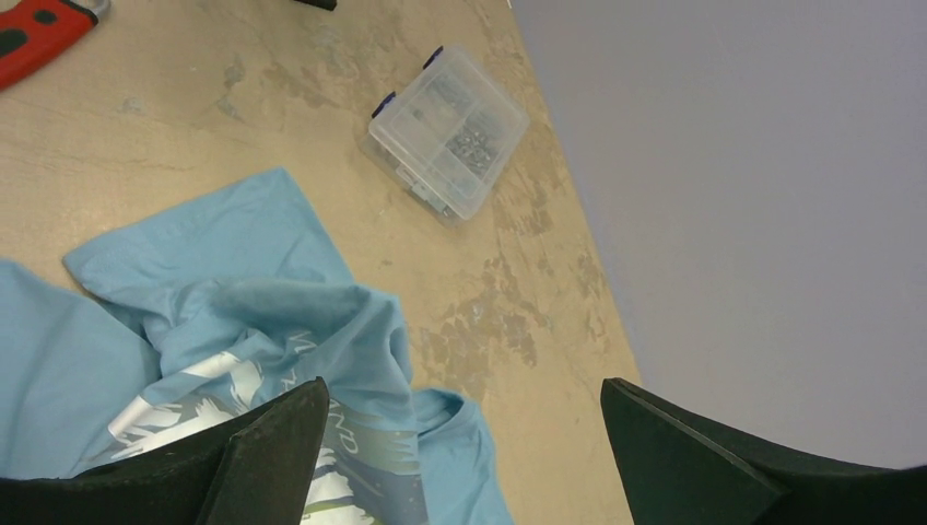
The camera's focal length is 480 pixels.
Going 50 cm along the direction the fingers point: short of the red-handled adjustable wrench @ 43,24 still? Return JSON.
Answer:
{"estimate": false}
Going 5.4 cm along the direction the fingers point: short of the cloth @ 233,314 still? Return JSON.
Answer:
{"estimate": true}
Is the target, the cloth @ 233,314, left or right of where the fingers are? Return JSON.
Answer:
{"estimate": "left"}
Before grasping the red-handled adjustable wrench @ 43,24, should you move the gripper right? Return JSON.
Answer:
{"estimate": false}
